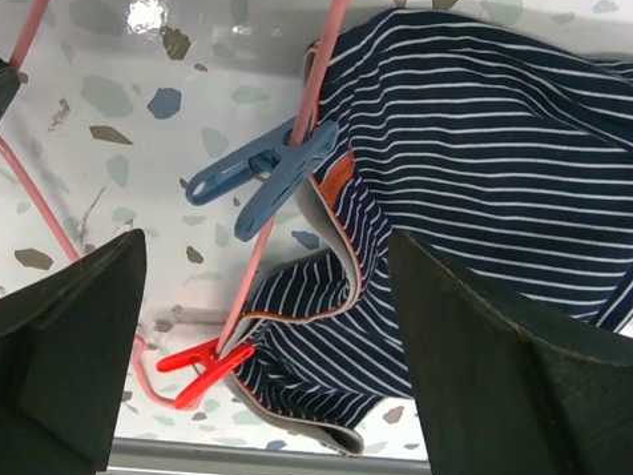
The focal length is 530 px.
> would moving the gripper left put more distance between it and the underwear at column 531, row 158?
A) No
B) Yes
B
> To end up at the underwear at column 531, row 158, should the red clip at column 202, row 353 be nudged left or right?
A) right
B) left
A
> The red clip at column 202, row 353 is the goal: which vertical direction on screen gets the underwear at column 531, row 158 there?
A) down
B) up
A
